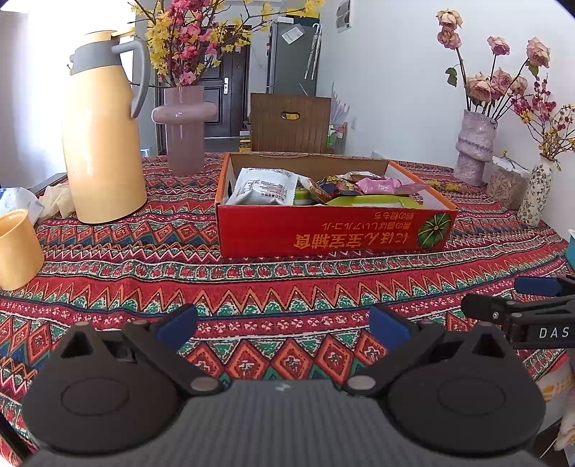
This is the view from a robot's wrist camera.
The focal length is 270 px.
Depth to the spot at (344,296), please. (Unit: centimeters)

Estimated at 26.7 centimeters.

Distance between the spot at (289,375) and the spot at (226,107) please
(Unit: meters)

Roughly 4.817 meters.

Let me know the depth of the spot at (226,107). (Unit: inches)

Roughly 166.6 inches.

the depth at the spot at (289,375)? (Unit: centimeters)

Roughly 18.6 centimeters from the viewpoint.

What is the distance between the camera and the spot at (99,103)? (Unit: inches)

It's 10.9 inches away.

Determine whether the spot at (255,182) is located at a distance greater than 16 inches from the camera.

No.

